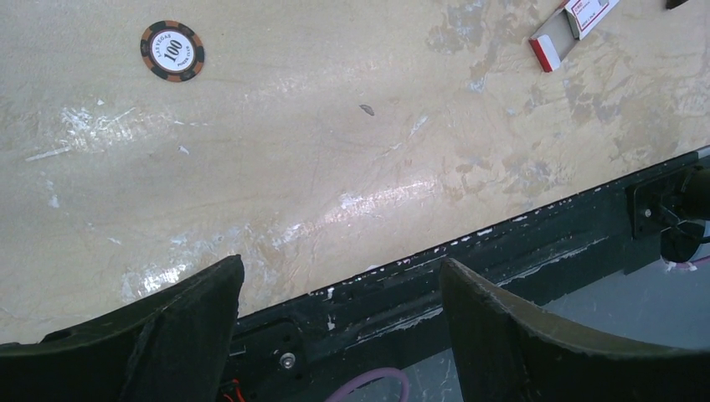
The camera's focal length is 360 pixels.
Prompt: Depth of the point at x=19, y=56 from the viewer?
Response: 8.8 in.

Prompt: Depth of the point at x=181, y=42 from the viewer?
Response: 9.8 in.

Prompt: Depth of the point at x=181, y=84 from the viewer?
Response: 10.0 in.

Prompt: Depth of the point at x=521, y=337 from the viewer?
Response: 3.0 in.

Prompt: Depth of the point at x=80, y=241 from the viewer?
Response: 9.9 in.

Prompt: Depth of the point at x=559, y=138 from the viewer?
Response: 15.0 in.

